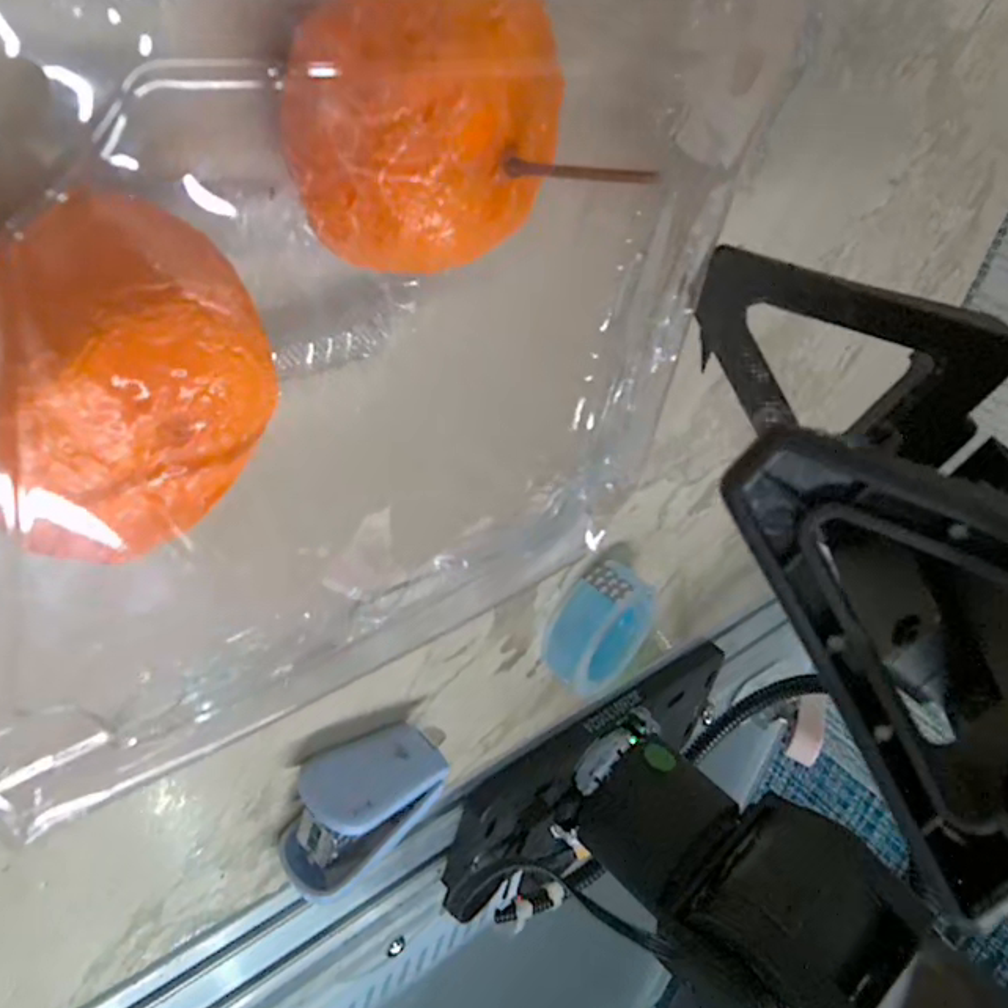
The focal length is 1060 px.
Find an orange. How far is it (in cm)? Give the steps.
Pixel: (109, 386)
Edges: (22, 229), (194, 524)
Apparent size = √((194 - 22)² + (524 - 229)²) = 341 px
True size ≈ 5.3 cm
Depth = focal length × true size / apparent size = 1060 × 5.3 / 341 = 16.5 cm
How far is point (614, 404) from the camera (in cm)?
36.1
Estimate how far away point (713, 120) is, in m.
0.319
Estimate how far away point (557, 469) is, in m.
0.355
